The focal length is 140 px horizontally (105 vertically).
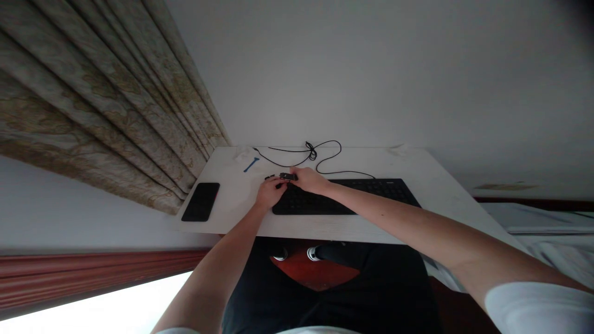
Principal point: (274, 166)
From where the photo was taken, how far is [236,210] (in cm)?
44.3

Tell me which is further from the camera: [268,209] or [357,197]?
[268,209]

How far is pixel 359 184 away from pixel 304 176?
0.703 feet

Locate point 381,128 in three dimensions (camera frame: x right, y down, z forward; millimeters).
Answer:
(463, -219, 627)

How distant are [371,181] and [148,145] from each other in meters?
0.593

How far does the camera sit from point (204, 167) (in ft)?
1.860

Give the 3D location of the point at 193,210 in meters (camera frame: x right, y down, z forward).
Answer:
(-0.246, 0.178, 0.442)

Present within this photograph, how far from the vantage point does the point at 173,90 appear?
0.336 m

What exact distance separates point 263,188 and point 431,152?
2.586ft

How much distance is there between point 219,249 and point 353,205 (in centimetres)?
29.6

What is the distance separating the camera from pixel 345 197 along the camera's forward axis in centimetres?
30.9

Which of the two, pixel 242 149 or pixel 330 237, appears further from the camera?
pixel 242 149

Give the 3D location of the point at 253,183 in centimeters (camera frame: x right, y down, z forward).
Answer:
(-7.4, 8.1, 50.7)

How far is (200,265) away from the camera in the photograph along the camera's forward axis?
0.900 feet

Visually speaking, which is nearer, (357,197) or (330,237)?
(357,197)

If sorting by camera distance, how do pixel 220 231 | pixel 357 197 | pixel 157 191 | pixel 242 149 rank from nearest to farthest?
pixel 357 197
pixel 157 191
pixel 220 231
pixel 242 149

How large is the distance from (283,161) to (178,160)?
34.7cm

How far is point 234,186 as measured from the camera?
19.73 inches

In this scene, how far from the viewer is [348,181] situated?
470 mm

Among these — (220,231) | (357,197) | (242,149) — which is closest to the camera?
(357,197)

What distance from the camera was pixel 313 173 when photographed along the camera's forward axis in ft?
1.226

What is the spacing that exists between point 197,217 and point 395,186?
0.615 m

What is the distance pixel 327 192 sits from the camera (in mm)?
336
